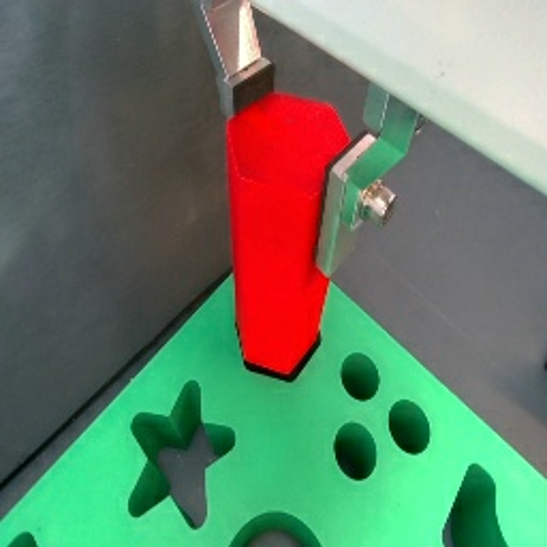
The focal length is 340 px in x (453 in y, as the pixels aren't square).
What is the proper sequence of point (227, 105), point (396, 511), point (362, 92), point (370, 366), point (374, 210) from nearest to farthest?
1. point (374, 210)
2. point (227, 105)
3. point (396, 511)
4. point (370, 366)
5. point (362, 92)

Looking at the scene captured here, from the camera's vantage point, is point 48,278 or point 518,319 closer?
point 48,278

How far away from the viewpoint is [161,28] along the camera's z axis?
242 millimetres

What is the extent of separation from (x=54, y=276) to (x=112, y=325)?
0.143 feet

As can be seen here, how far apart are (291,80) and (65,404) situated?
264mm

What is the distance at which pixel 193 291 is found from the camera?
264 millimetres

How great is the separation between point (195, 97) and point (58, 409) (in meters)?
0.193

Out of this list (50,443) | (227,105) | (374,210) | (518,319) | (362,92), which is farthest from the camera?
(362,92)

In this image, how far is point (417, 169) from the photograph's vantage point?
0.345m

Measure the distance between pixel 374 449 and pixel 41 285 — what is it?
214mm

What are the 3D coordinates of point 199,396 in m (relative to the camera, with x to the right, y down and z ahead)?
(-0.040, 0.054, 0.199)

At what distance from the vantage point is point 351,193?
0.103 meters

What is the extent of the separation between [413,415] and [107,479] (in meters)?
0.165

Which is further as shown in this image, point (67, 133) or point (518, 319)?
point (518, 319)

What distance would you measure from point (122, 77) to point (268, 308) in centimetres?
17.2

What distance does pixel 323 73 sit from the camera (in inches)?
12.49

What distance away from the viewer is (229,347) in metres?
0.199

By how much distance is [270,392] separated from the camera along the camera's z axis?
0.187m

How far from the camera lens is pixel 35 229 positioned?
20.9 cm

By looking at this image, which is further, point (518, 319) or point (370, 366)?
point (518, 319)

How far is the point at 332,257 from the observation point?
0.400 ft

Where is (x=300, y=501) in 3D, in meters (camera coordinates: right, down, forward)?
(0.016, 0.082, 0.161)

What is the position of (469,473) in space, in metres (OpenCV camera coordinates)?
(0.107, 0.078, 0.175)
